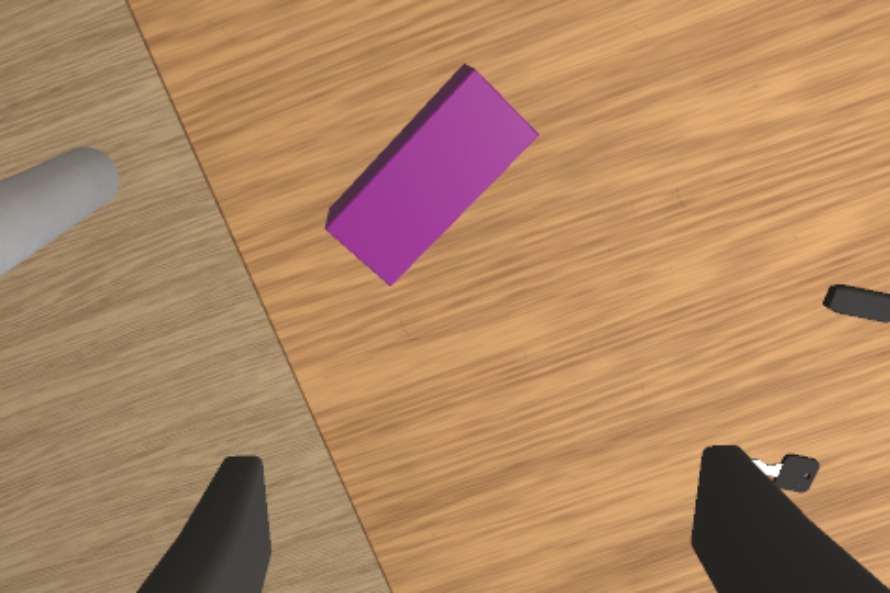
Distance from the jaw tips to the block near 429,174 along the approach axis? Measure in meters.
About 0.256 m
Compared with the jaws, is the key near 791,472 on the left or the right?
Right
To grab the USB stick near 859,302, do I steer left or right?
Right
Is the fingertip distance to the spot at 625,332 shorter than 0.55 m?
Yes
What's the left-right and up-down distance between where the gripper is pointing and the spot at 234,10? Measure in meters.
Left: 0.093 m, up: 0.070 m
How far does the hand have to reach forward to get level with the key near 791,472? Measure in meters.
About 0.303 m
